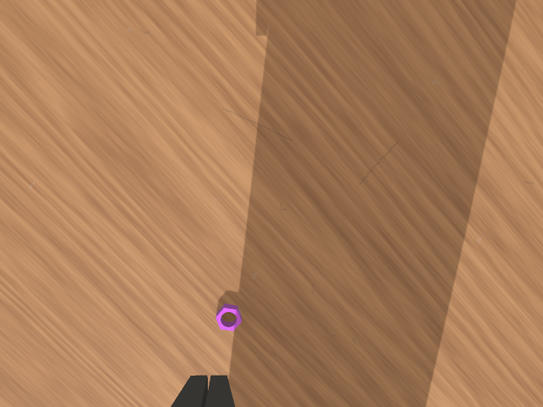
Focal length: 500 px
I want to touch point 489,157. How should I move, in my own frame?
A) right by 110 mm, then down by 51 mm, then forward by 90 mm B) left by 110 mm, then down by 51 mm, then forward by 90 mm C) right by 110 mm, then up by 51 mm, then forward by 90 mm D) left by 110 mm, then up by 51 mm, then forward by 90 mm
C) right by 110 mm, then up by 51 mm, then forward by 90 mm
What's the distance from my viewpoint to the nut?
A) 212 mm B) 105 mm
A) 212 mm
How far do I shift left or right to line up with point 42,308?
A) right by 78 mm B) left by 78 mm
B) left by 78 mm
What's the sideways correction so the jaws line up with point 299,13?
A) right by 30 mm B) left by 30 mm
A) right by 30 mm
